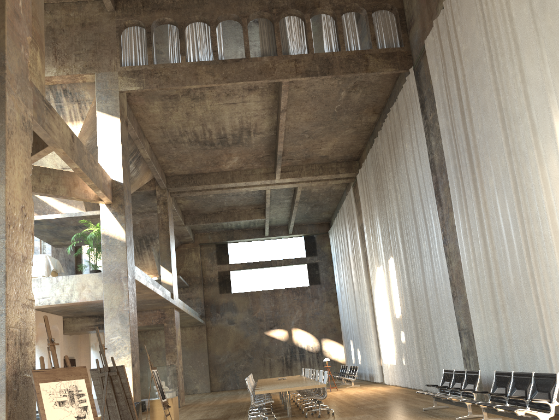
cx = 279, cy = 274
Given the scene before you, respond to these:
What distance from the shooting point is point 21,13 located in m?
5.80

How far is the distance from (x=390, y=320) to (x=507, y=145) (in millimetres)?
9487

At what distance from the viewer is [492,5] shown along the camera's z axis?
8.60m

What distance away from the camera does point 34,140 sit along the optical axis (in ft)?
30.2

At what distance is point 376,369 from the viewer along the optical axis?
2010 cm

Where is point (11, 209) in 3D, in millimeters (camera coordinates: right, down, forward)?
(-2862, -701, 5118)

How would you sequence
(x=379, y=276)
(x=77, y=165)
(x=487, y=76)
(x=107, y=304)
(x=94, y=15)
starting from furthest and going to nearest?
1. (x=379, y=276)
2. (x=94, y=15)
3. (x=107, y=304)
4. (x=77, y=165)
5. (x=487, y=76)

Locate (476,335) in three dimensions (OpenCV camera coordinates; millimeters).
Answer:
(4307, 1318, 10470)

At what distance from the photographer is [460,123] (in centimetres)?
1021

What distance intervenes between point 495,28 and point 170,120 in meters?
10.2

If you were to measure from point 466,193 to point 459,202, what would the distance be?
1.39ft

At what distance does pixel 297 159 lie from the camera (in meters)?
19.7

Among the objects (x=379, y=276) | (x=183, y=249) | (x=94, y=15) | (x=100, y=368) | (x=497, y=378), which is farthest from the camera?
(x=183, y=249)

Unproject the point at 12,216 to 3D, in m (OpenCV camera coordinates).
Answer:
(-2.86, -0.62, 5.13)

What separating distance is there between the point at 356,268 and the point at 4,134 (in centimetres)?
1792

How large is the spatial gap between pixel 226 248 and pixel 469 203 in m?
20.4

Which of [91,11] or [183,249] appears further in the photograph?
[183,249]

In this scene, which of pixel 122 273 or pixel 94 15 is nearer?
pixel 122 273

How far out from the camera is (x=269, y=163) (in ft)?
64.7

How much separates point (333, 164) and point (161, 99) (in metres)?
8.36

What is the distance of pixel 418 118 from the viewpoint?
41.6 feet

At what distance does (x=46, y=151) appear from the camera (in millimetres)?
9055
